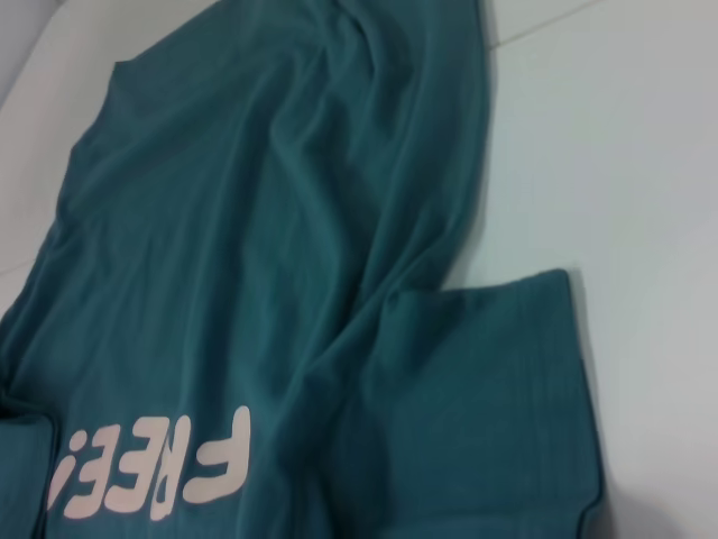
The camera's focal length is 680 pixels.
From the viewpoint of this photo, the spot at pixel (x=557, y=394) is 246 mm away.
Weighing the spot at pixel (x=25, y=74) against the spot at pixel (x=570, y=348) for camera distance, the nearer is the spot at pixel (x=570, y=348).
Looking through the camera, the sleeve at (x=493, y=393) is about 260 mm away.
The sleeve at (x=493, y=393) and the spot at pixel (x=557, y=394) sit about 25 mm from each other.
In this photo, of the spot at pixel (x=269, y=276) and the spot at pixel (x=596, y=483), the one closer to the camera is the spot at pixel (x=596, y=483).
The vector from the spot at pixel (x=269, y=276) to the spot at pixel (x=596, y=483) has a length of 224 mm.
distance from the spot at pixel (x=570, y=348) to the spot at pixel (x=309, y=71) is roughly 321 mm
